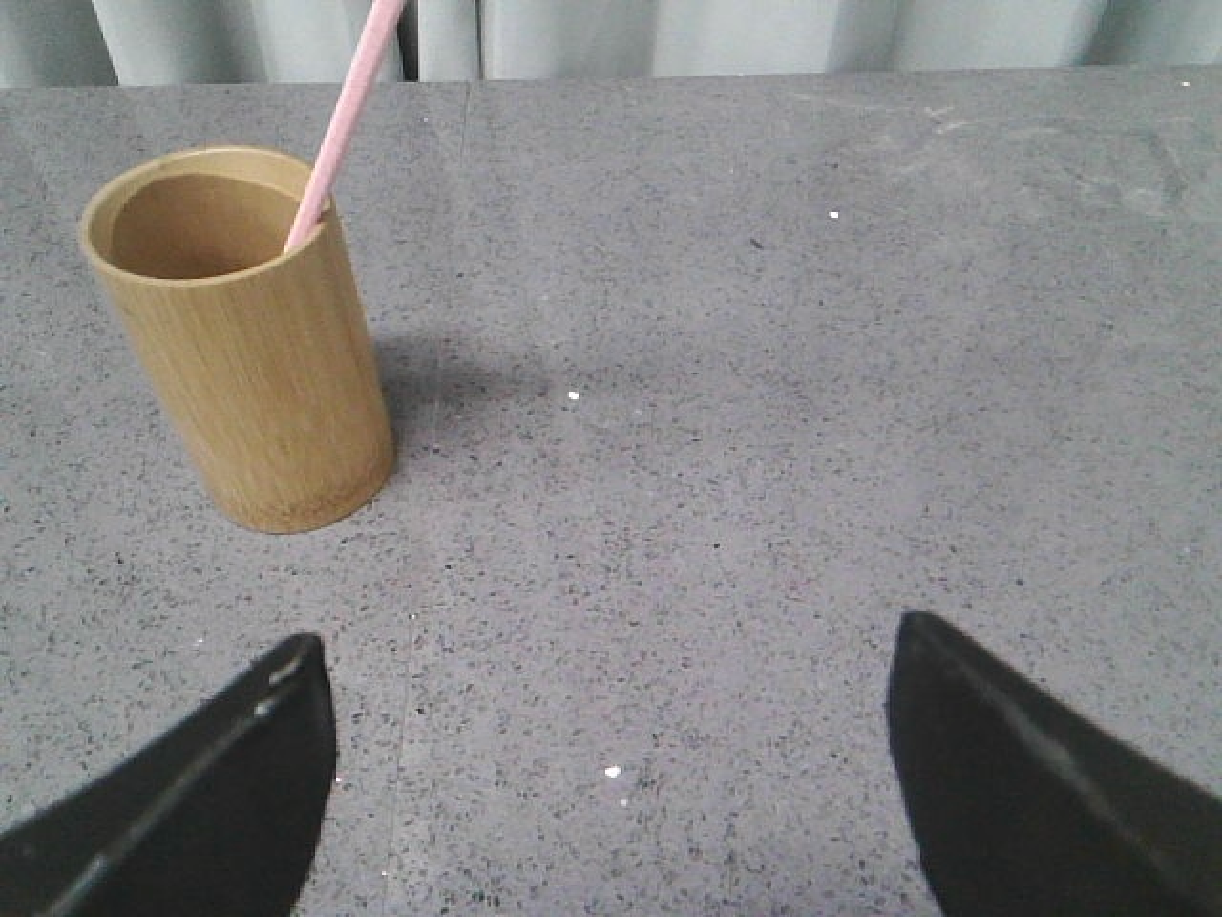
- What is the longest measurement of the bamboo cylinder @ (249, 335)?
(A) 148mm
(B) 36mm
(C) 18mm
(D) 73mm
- A
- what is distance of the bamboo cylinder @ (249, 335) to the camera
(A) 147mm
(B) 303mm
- B
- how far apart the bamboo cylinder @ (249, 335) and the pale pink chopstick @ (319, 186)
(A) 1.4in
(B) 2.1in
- B
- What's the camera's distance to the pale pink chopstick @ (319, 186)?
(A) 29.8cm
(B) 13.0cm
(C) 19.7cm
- A
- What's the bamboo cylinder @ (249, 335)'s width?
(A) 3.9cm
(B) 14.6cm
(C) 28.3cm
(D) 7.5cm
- D
